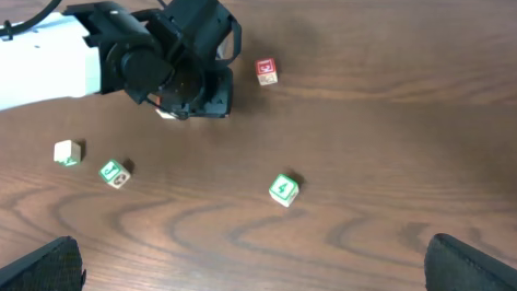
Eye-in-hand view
[request] What distance separates the block at (284, 189) from the camera? I need it in cm.
[reply] 48.1 cm
[request] Right or left: which way to slide the gripper toward the block at (284, 189)?
[reply] right
